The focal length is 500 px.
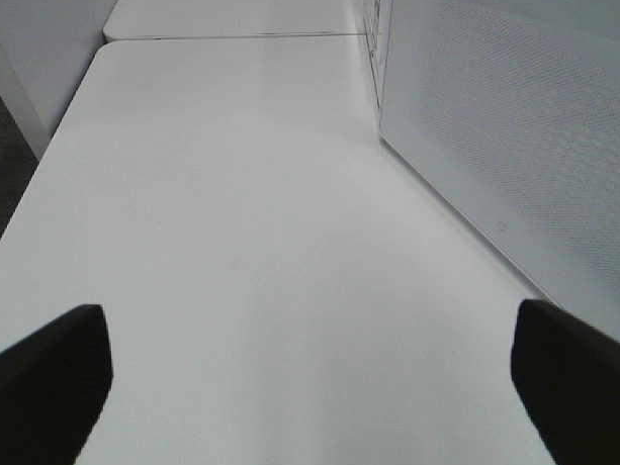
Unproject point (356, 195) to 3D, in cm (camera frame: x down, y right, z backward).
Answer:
(-3.4, 4.3, -46.3)

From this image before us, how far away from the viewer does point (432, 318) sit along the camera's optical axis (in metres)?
0.377

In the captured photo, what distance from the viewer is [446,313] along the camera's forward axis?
379 mm

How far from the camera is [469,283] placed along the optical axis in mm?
395

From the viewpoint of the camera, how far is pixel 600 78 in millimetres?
264

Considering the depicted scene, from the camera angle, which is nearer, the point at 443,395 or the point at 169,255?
the point at 443,395

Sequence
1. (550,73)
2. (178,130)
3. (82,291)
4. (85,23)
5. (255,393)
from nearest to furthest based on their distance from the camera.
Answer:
(550,73), (255,393), (82,291), (178,130), (85,23)

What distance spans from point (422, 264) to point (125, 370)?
0.237m

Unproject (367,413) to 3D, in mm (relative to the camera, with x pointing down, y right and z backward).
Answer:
(118, 38, -334)

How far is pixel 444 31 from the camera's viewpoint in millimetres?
362

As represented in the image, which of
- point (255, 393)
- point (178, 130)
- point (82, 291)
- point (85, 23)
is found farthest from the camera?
point (85, 23)

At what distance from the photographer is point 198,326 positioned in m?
0.381

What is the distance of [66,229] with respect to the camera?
453 mm

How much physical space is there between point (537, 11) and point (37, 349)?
29.8 cm

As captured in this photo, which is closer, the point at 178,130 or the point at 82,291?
the point at 82,291

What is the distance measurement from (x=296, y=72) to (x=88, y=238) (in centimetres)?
30.8

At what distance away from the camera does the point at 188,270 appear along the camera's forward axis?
16.37 inches

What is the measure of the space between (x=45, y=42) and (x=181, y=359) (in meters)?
0.404

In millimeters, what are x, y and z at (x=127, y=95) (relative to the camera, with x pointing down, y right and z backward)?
(-162, -215, -588)

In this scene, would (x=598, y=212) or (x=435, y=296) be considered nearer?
(x=598, y=212)

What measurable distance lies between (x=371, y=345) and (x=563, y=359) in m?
0.269

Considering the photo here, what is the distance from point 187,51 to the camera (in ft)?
2.117

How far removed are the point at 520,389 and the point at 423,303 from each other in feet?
0.880
